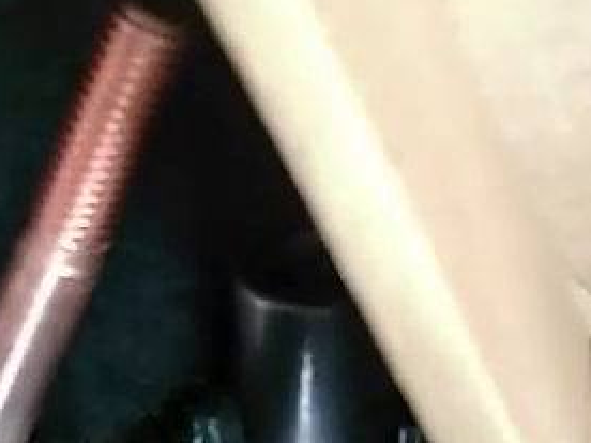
Prompt: What distance is the bolt at [43, 298] from the camera at?
Response: Roughly 11.3 cm from the viewpoint.

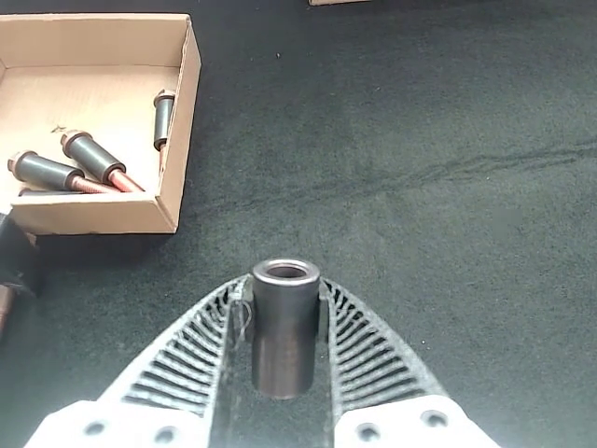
Prompt: What distance is the spot at [256, 35] from the camera at?
Response: Roughly 36.1 cm from the viewpoint.

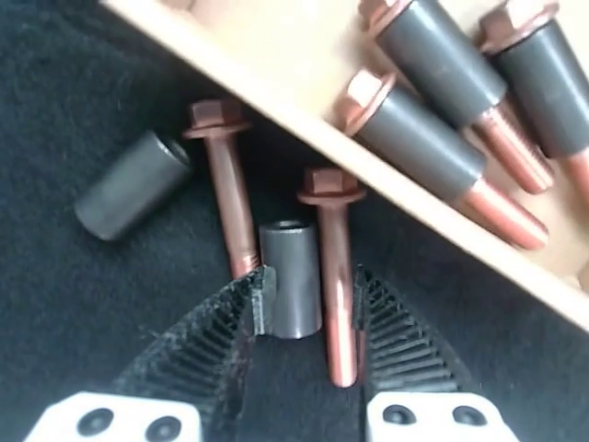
Prompt: What distance is the dark grey cylindrical sleeve at [291, 281] from the camera at?
Response: Roughly 12.1 cm from the viewpoint.

